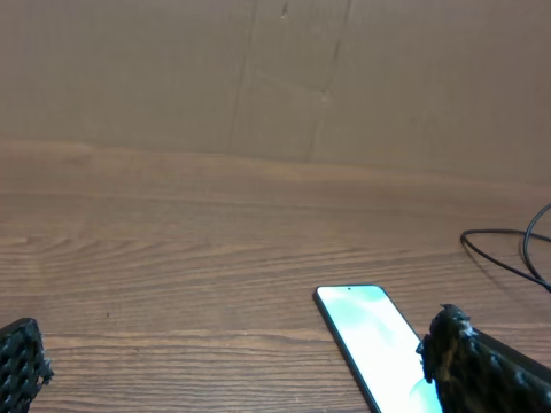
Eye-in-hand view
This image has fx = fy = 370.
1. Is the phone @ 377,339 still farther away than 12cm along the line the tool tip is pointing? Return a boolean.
True
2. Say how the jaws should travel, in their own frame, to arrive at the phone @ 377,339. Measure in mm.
right: 131, down: 170, forward: 167
